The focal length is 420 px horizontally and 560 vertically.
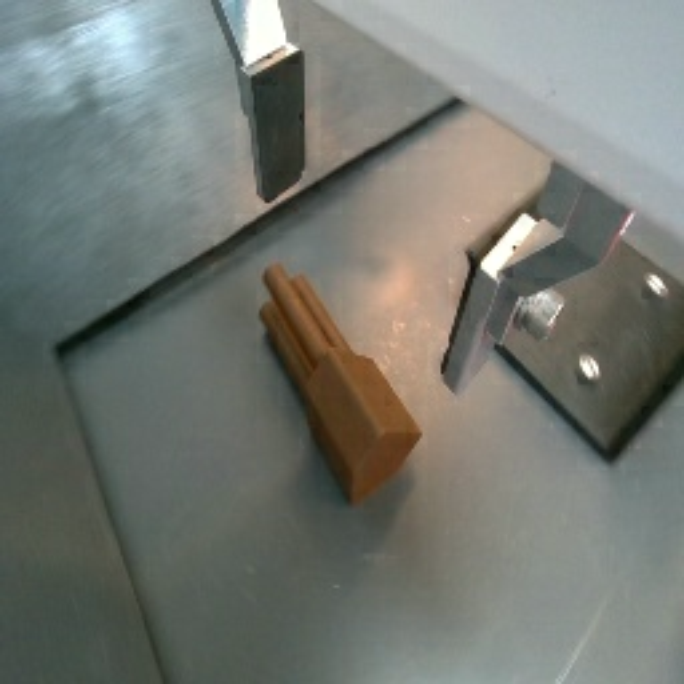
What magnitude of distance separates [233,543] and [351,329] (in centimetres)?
11.2

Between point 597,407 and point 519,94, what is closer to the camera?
point 519,94

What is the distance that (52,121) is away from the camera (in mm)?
233

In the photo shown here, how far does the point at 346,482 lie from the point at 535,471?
0.097 metres

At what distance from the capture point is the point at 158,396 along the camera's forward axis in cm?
22.9

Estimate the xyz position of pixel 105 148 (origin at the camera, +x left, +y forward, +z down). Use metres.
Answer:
(0.135, 0.245, -0.087)

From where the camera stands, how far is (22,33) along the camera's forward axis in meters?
0.228

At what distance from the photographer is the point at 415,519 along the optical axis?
0.646 feet

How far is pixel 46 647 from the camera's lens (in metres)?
0.140

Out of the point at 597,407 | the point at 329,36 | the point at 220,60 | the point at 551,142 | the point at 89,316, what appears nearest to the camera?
the point at 551,142

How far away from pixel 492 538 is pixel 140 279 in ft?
0.730

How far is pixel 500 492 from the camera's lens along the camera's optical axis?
20.3 centimetres

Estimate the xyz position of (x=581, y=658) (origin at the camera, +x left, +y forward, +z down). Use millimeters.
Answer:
(-101, 169, 96)

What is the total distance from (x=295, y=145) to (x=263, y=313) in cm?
9.7

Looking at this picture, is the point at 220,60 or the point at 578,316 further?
the point at 220,60

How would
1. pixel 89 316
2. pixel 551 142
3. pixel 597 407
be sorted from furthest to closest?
1. pixel 89 316
2. pixel 597 407
3. pixel 551 142

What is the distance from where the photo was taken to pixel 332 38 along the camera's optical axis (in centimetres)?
31.1

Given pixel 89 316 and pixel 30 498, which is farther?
pixel 89 316

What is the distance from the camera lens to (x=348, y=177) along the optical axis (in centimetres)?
32.4

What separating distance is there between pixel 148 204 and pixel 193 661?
191 millimetres

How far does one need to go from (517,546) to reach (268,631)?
4.51 inches

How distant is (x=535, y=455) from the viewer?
0.212m

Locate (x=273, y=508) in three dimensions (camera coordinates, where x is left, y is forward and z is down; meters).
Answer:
(0.029, 0.199, 0.059)
